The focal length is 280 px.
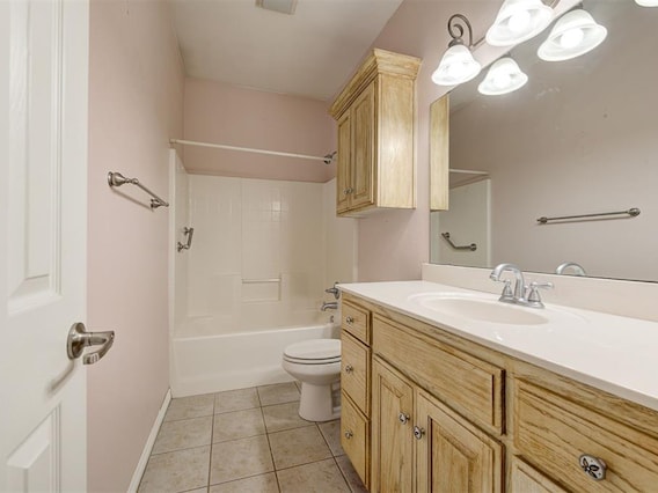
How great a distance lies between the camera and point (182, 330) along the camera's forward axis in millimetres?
2230

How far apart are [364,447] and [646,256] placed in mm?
1098

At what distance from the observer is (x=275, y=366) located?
2203mm

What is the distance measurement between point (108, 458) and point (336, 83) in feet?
9.97

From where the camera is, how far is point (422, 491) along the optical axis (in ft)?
2.61

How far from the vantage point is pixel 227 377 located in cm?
208

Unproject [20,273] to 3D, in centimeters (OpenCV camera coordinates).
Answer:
(-42, 4, 38)

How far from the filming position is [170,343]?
197 cm

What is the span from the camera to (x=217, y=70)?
253 centimetres

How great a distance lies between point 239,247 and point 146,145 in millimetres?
1533

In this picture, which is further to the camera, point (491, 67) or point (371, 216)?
point (371, 216)

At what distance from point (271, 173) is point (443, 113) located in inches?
74.1

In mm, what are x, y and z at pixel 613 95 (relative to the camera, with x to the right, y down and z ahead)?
(837, -445, 853)

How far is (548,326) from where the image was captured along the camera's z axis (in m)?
0.71

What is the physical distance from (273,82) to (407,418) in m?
2.91

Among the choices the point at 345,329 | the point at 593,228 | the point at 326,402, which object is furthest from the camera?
the point at 326,402

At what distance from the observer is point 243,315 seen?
9.22 feet

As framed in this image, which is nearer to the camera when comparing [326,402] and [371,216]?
[326,402]

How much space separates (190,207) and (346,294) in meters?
2.04

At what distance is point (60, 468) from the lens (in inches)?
18.4

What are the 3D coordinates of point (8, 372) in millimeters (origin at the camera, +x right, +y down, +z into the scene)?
(-402, 158, 349)

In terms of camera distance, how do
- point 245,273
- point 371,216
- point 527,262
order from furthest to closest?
point 245,273 → point 371,216 → point 527,262

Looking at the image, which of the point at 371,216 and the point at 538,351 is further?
the point at 371,216
